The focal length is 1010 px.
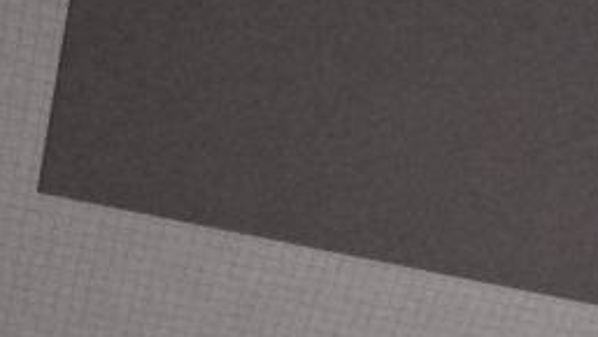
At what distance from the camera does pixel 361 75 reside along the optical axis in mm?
465

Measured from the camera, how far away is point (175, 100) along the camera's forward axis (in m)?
0.466

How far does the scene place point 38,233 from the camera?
1.190 metres

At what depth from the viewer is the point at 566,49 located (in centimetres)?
46.5

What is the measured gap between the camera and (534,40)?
46.3 centimetres
